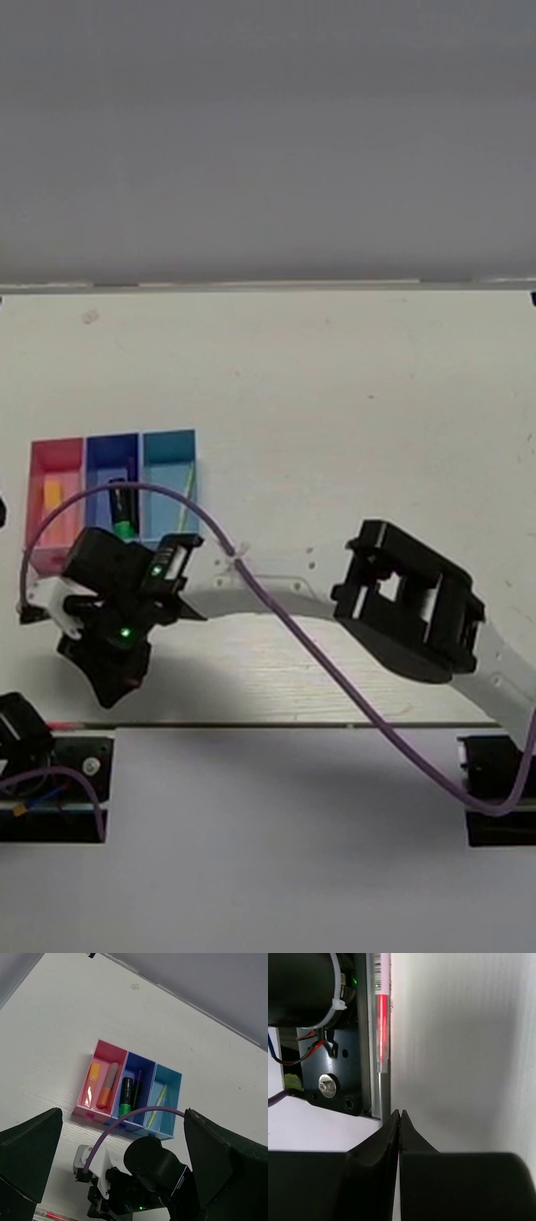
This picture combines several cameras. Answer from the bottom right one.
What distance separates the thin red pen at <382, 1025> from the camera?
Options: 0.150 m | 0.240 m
0.150 m
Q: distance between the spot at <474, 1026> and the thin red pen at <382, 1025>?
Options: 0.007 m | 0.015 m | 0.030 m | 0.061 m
0.061 m
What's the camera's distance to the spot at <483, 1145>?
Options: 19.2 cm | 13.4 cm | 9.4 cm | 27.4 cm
13.4 cm
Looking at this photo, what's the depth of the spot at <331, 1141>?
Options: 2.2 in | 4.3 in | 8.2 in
8.2 in
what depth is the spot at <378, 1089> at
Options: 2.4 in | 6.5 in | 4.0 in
6.5 in
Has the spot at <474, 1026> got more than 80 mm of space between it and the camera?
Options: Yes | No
Yes
